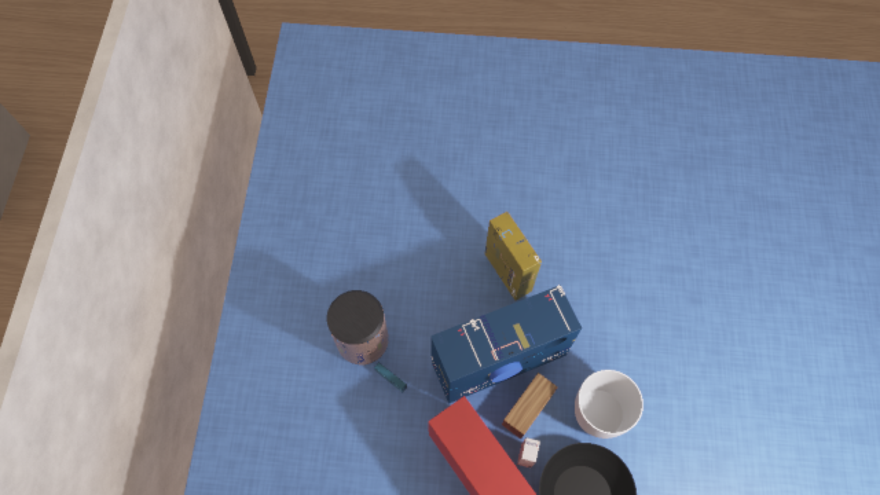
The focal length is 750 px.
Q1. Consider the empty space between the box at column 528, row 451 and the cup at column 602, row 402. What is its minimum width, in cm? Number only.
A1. 6.1

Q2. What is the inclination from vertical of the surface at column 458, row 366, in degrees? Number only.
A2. 90

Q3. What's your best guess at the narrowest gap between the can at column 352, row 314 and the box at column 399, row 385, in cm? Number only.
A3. 0.7

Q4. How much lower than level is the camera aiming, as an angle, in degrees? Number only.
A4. 66

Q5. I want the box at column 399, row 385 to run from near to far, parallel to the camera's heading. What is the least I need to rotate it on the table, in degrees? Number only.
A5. 52

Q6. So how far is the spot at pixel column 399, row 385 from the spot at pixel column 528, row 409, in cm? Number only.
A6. 17.7

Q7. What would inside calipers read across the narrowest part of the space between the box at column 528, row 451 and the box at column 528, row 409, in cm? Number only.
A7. 0.6

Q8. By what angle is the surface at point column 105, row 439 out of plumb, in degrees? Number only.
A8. 0

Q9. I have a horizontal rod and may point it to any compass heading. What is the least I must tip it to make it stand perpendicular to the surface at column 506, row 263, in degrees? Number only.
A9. 0

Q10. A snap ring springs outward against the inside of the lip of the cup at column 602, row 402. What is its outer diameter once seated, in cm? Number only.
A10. 7.9

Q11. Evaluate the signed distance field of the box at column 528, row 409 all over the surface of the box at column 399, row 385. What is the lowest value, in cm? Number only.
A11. 13.9

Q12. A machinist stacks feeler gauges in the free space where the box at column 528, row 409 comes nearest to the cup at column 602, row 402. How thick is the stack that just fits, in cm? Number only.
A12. 2.7

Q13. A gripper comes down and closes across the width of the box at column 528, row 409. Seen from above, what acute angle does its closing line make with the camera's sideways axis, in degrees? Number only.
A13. 37

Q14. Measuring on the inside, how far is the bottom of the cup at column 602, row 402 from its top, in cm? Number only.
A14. 7.4

